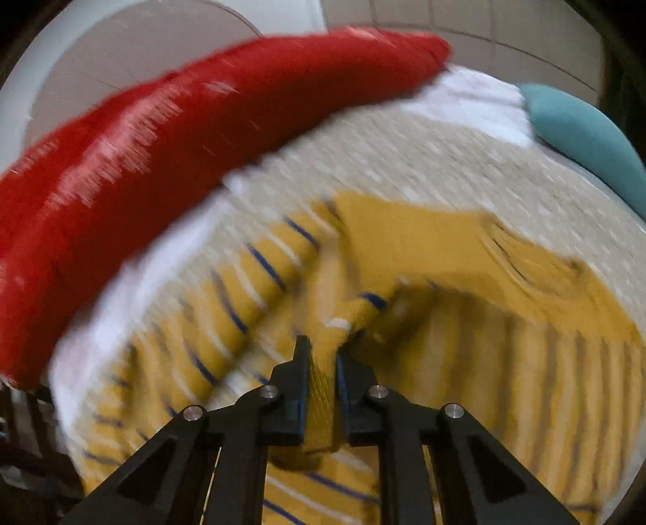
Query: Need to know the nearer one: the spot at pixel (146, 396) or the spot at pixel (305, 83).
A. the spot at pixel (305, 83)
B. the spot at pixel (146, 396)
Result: B
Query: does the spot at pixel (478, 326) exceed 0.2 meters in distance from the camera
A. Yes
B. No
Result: B
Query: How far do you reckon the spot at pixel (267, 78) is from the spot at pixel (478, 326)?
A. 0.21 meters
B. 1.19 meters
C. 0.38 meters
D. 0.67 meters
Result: C
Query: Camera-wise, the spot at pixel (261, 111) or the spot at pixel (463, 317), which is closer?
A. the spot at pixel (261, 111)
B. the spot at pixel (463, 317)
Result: B
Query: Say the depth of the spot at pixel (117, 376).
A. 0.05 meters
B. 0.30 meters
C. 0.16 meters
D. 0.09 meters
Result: C
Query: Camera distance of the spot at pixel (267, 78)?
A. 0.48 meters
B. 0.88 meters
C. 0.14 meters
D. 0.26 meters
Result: D
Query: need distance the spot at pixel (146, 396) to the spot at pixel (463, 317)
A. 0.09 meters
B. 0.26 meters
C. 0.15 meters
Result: B
